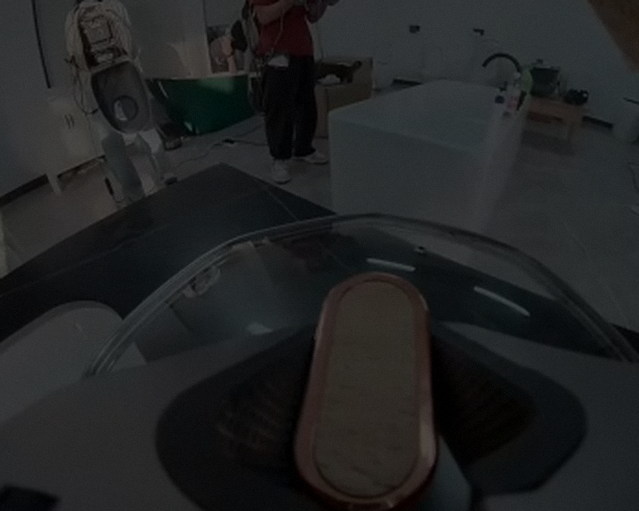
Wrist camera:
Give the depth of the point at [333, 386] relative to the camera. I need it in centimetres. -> Approximately 9.6 centimetres.
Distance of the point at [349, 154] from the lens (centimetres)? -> 114.1 centimetres from the camera.
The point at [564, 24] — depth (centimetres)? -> Estimated at 189.9 centimetres.
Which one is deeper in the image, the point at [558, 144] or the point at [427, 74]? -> The point at [427, 74] is further away.
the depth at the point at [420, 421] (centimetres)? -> 8.2 centimetres or so.
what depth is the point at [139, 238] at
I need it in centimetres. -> It's 25.1 centimetres away.
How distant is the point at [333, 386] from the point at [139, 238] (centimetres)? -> About 23.9 centimetres, straight-line.
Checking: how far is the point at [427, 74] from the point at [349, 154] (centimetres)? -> 384.3 centimetres or so.
